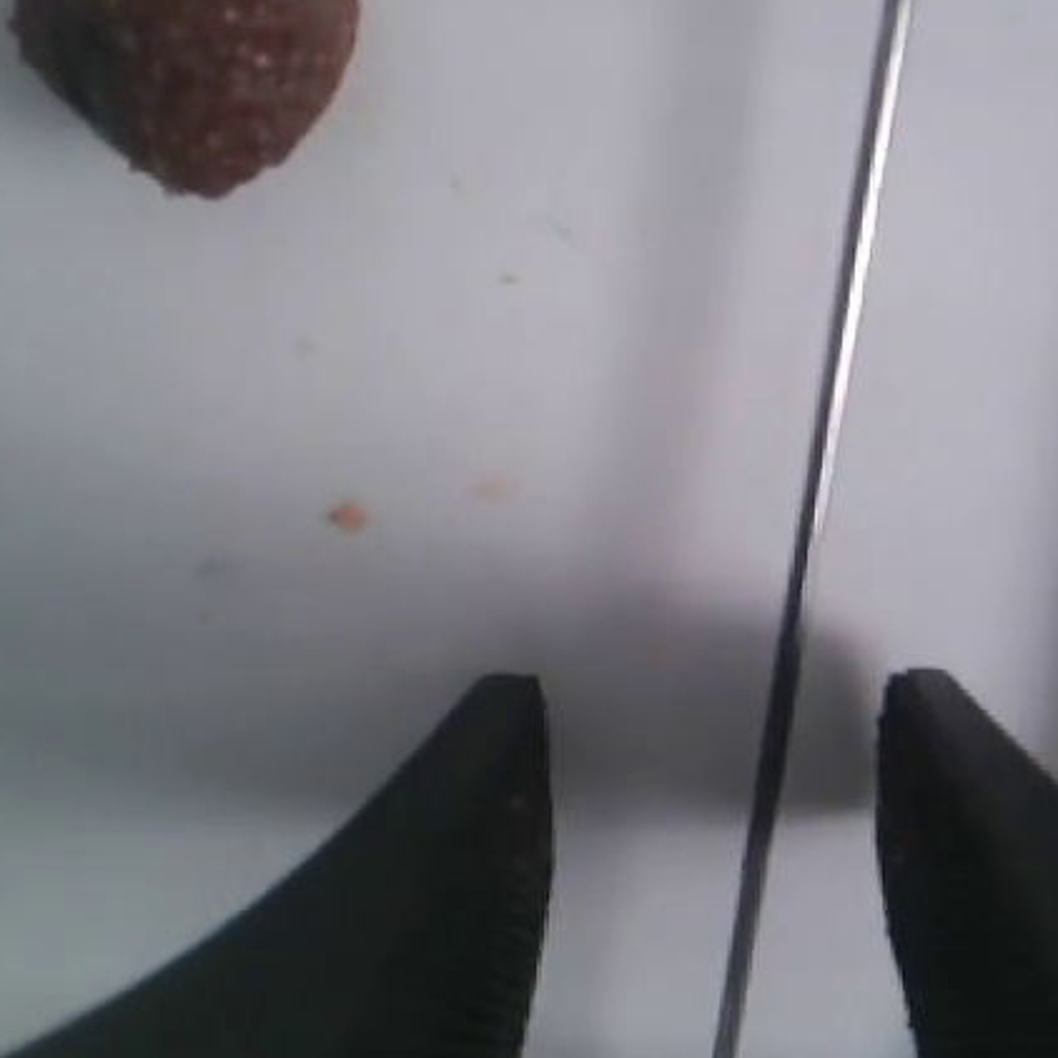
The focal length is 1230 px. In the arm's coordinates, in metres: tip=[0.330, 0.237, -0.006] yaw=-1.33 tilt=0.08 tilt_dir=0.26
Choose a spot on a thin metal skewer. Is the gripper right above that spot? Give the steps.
Thin metal skewer: pixel (783, 705)
Spot straight below the gripper: (717, 734)
Error right in the picture ≈ 0.006 m
Error up in the picture ≈ 0.004 m
Picture right, in the arm's axes = (cos(yaw), sin(yaw)) = (cos(-1.33), sin(-1.33)) = (0.238, -0.971)
Picture up, in the arm's axes = (-sin(yaw), cos(yaw)) = (0.971, 0.238)
Move = error right × picture right + error up × picture up = 0.006 × (0.238, -0.971) + 0.004 × (0.971, 0.238) = (0.005, -0.005) m
New position = tip + move = (0.330, 0.237) + (0.005, -0.005) = (0.335, 0.232) m
Distance to move = √(0.005² + (-0.005)²) = 0.007 m
Lined up (within 0.02 m)? 0.007 < 0.02, so yes
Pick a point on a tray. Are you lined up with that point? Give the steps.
Tray: pixel (515, 319)
Spot straight below the gripper: (717, 734)
Error right in the picture ≈ -0.021 m
Error up in the picture ≈ 0.042 m
Picture right, in the arm's axes = (cos(yaw), sin(yaw)) = (cos(-1.33), sin(-1.33)) = (0.238, -0.971)
Picture up, in the arm's axes = (-sin(yaw), cos(yaw)) = (0.971, 0.238)
Move = error right × picture right + error up × picture up = -0.021 × (0.238, -0.971) + 0.042 × (0.971, 0.238) = (0.036, 0.030) m
New position = tip + move = (0.330, 0.237) + (0.036, 0.030) = (0.366, 0.267) m
Distance to move = √(0.036² + 0.030²) = 0.047 m
Lined up (within 0.02 m)? 0.047 ≥ 0.02, so no
